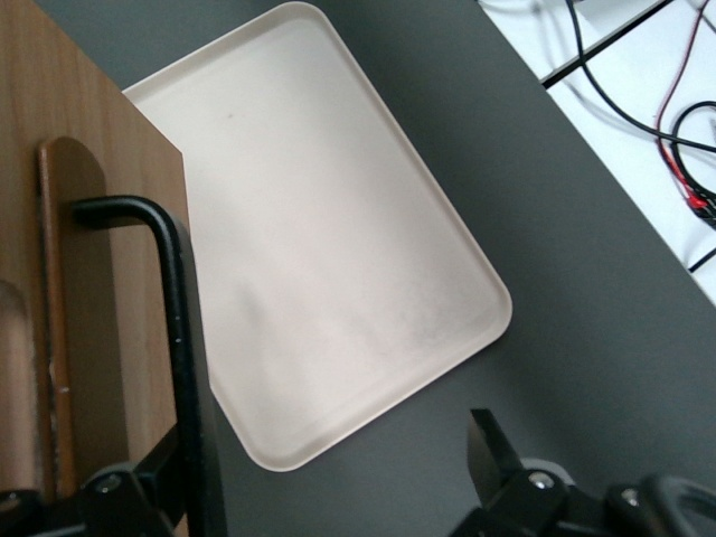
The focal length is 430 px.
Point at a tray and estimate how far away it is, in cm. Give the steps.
Pixel: (349, 288)
Edges: (176, 62), (397, 401)
Apparent size = sqrt((397 - 176)^2 + (401 - 62)^2) = 405 px
Physical size ≈ 38.4 cm
Distance from the camera = focal length * physical size / apparent size = 430 * 38.4 / 405 = 40.8 cm
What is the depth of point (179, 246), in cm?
12.7
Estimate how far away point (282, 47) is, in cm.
42.4
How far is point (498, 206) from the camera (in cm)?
41.0
